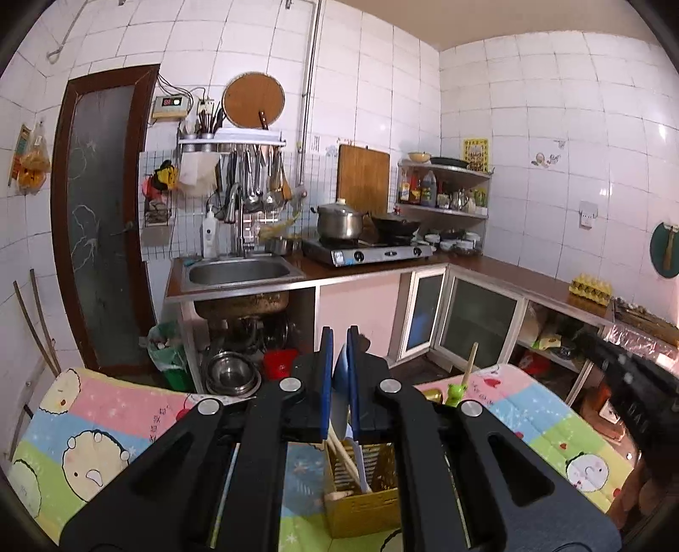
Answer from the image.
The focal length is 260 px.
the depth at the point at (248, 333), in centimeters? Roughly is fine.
about 135 cm

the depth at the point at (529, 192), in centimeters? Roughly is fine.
about 147 cm

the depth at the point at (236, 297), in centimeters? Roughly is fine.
about 99 cm

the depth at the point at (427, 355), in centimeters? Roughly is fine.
about 176 cm

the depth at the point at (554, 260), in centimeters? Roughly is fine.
about 138 cm

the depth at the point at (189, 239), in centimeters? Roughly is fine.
about 127 cm

